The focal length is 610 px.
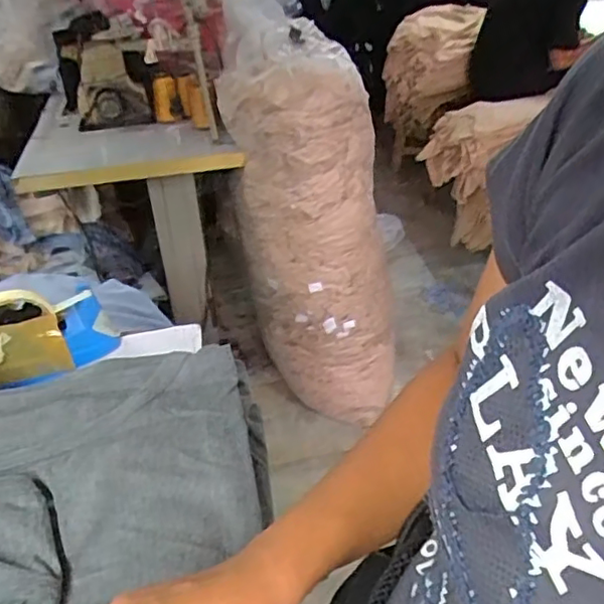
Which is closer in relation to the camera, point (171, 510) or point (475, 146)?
point (171, 510)

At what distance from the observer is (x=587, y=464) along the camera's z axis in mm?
193

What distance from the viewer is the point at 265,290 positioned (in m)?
1.624

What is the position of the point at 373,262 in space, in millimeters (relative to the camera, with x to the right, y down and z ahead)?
(186, -103, 1564)

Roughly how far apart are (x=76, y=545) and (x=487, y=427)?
0.311m

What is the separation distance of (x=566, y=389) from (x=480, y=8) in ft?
8.261

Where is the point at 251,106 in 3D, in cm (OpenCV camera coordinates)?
(-10.9, -42.0, 129.7)

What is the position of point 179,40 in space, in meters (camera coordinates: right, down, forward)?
(-0.270, -0.577, 1.334)

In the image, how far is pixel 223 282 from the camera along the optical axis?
221.5 cm

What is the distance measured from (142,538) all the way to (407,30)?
2.320 metres

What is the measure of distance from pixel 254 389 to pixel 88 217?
2.264ft

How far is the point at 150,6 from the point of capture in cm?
163.8

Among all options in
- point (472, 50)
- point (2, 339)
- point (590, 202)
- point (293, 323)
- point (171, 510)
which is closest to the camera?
point (590, 202)

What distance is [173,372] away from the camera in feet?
1.618

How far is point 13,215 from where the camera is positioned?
1795mm

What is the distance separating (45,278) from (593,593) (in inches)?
39.65

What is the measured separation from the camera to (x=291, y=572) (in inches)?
12.76

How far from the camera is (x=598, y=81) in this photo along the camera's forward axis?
235 millimetres

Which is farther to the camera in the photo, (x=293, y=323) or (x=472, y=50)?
(x=472, y=50)

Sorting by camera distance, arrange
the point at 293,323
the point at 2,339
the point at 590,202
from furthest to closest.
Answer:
the point at 293,323
the point at 2,339
the point at 590,202

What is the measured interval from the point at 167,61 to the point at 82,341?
40.48 inches

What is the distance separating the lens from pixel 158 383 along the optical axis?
486 mm

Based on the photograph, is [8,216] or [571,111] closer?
[571,111]
